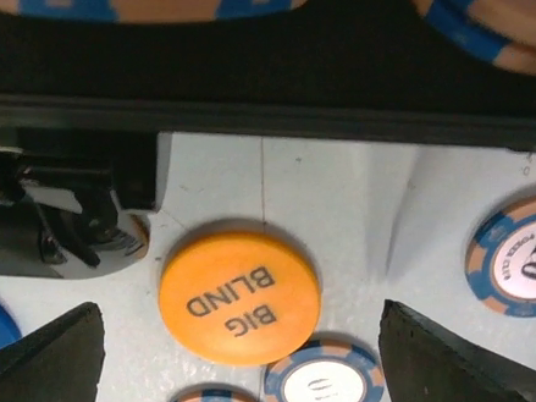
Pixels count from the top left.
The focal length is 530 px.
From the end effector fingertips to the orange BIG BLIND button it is 0.3 inches.
